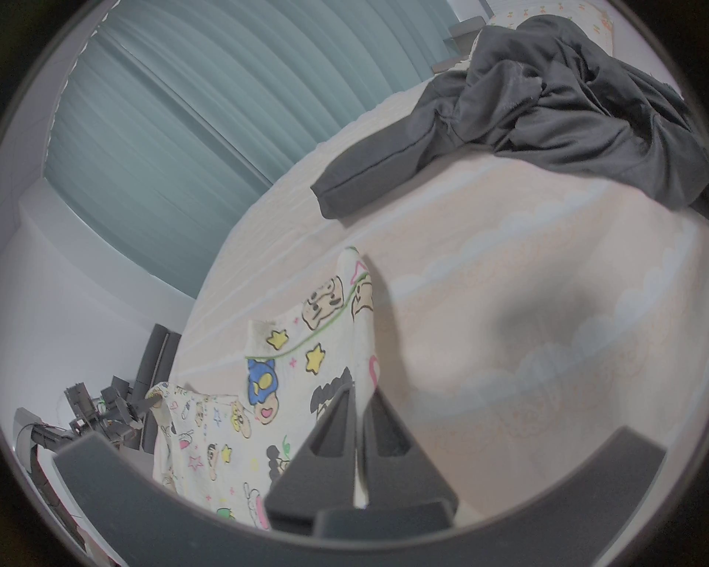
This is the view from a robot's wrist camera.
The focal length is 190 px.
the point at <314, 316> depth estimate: 0.15 m
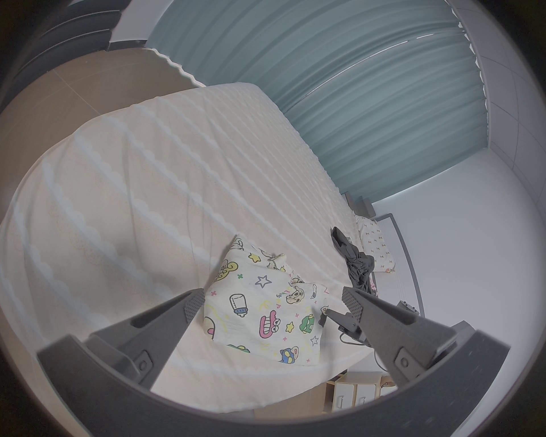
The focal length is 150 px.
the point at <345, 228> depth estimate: 1.01 m
